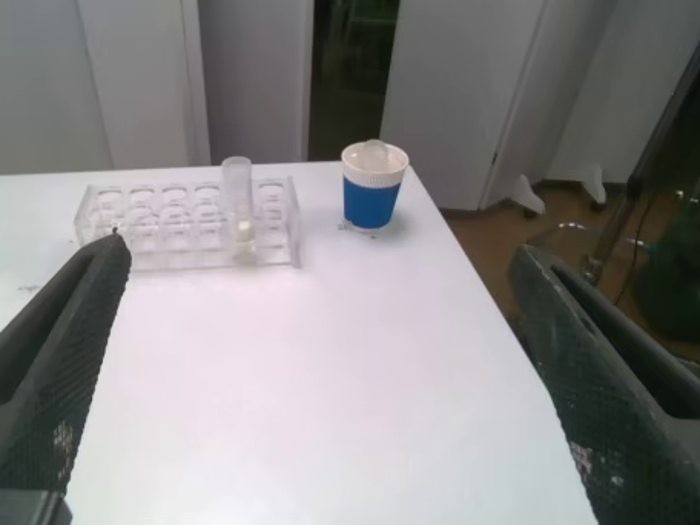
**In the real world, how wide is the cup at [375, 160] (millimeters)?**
63

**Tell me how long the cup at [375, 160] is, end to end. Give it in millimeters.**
104

